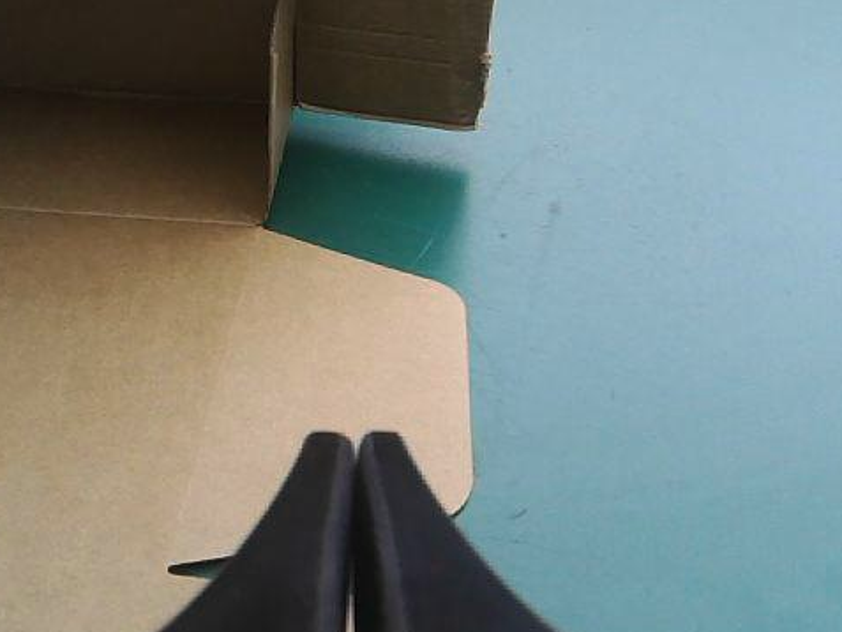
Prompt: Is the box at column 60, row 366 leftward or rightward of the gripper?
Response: left

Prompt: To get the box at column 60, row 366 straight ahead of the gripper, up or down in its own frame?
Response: down

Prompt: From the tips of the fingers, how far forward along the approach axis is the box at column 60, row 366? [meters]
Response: 0.202

